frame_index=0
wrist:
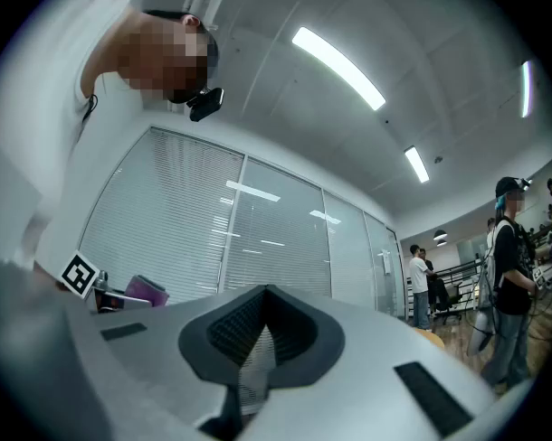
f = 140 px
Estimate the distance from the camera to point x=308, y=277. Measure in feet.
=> 4.0
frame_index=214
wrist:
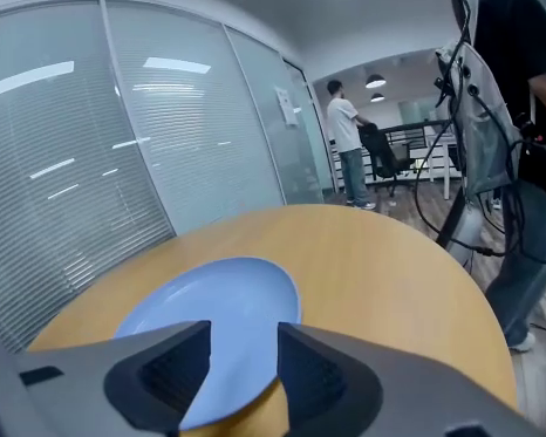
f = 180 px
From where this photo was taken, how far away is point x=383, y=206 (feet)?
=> 7.2
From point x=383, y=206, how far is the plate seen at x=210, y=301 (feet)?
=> 8.3
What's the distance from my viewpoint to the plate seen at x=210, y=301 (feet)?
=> 0.7
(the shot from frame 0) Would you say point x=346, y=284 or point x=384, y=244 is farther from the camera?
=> point x=384, y=244
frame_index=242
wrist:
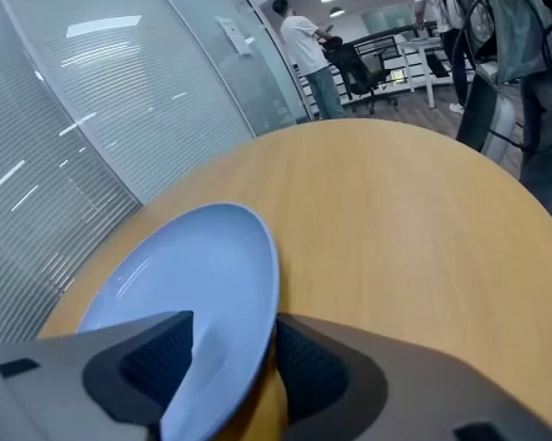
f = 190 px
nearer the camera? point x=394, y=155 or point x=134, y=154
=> point x=394, y=155
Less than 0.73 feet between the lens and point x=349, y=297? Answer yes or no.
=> Yes.
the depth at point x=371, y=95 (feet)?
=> 7.6
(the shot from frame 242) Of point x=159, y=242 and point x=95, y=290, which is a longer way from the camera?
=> point x=95, y=290
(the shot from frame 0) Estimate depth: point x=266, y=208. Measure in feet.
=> 4.2
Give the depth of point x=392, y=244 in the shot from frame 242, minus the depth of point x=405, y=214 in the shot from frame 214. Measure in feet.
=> -5.6
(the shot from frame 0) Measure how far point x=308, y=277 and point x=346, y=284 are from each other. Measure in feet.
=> 2.0
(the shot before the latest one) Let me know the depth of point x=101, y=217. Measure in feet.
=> 1.8
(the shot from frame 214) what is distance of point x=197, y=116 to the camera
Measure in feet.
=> 3.2
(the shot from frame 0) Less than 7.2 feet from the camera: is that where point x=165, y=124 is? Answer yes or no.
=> Yes.
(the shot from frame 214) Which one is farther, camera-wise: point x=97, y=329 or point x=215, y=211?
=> point x=215, y=211
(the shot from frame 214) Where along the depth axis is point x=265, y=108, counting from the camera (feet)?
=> 5.3
